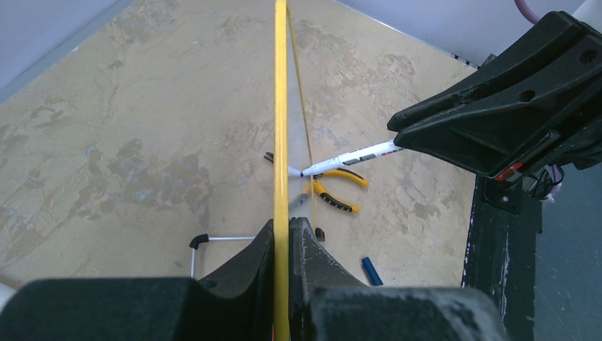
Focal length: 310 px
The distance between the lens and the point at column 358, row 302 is 0.033 metres.
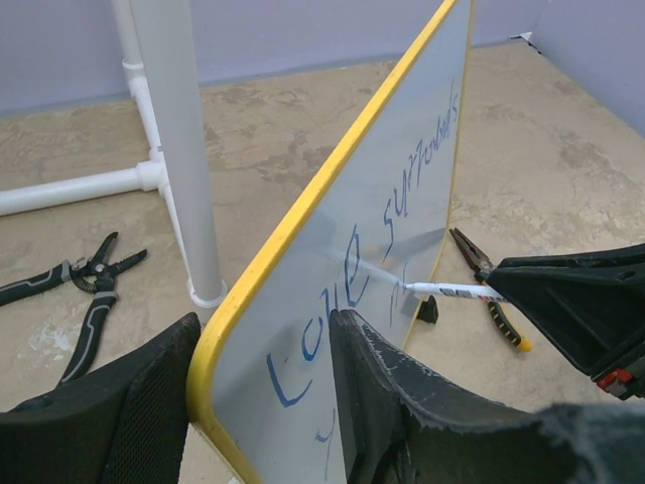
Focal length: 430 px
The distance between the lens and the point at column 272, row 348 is 0.154 metres.
